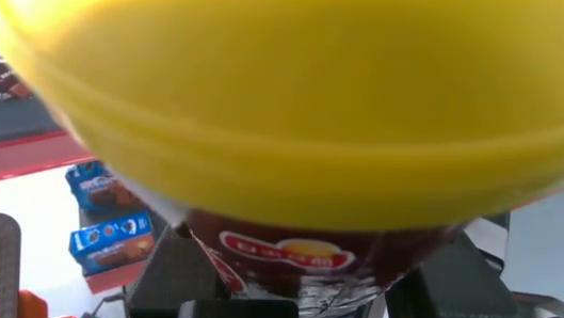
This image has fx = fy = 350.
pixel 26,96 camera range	37.9 centimetres
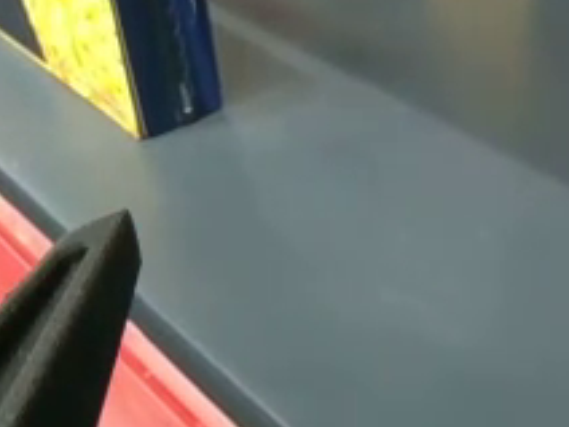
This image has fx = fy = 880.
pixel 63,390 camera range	10.2 centimetres
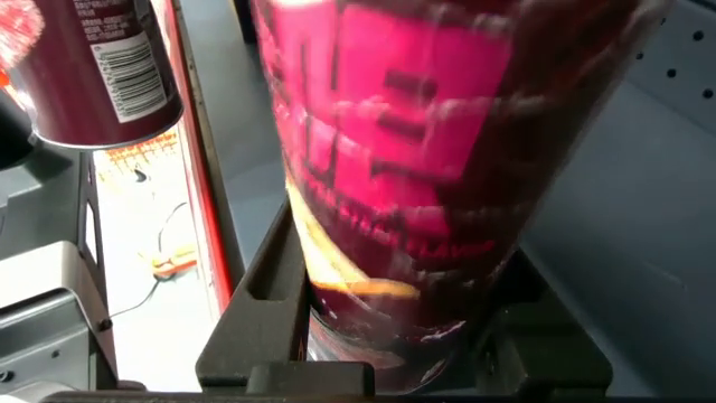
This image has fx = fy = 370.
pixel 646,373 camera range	15.2 centimetres
